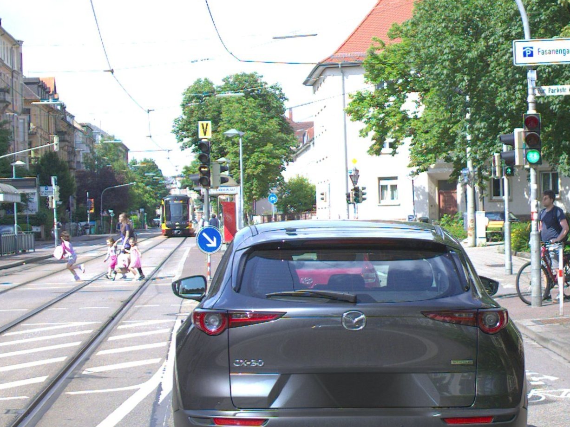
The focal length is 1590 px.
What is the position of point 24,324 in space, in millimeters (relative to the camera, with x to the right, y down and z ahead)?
(-3768, 1602, 23144)

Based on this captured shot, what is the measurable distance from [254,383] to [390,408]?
2.15ft

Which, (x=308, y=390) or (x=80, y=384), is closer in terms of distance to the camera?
(x=308, y=390)

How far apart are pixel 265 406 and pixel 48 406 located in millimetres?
6123

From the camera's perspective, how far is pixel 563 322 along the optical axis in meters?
21.2

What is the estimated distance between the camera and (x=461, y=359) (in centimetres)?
750

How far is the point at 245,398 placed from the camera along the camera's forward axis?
7366mm

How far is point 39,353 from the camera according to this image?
1814 cm

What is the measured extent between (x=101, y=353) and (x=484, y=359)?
10.7 meters

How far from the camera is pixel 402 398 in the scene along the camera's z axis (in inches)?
295

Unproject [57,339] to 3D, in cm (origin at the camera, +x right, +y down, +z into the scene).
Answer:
(-285, 157, 2001)

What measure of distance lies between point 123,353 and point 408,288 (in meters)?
10.1

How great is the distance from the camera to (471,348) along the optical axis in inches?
294

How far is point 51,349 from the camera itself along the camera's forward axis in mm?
18622

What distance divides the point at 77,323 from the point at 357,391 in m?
15.5

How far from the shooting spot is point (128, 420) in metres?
12.2

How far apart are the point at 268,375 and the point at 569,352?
1121cm

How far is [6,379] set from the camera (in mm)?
15207

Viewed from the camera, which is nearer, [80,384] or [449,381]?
[449,381]

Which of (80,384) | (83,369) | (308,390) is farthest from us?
(83,369)

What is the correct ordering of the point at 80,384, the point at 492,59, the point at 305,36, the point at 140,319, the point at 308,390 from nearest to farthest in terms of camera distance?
the point at 308,390, the point at 80,384, the point at 140,319, the point at 492,59, the point at 305,36

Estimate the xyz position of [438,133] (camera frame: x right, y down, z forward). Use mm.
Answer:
(7145, -3715, 73922)

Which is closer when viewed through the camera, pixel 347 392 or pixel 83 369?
pixel 347 392
